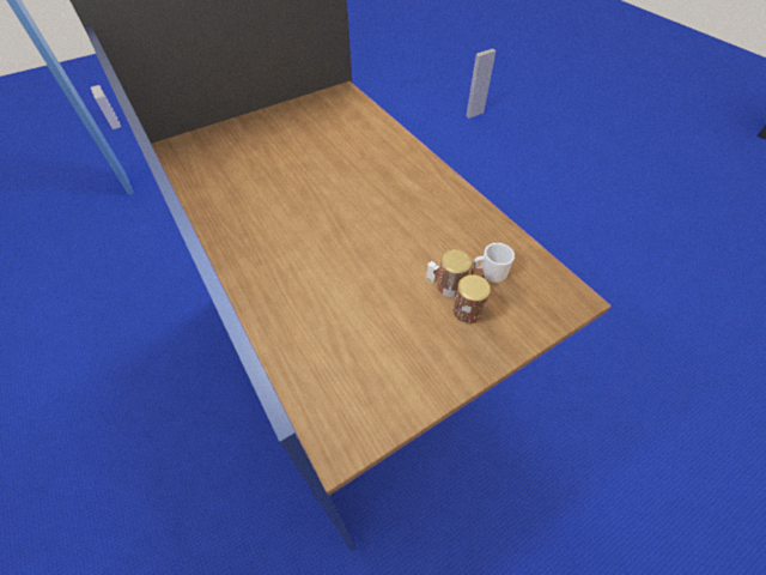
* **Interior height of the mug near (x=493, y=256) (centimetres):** 6.7
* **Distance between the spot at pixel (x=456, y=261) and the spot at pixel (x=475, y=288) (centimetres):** 8.8
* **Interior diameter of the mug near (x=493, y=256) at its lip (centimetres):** 6.9
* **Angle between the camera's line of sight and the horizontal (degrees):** 53
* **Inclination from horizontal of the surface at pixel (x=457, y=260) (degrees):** 0
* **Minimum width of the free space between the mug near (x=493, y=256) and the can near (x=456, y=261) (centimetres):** 3.6
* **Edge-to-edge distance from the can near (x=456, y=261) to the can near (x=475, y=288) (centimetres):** 1.3
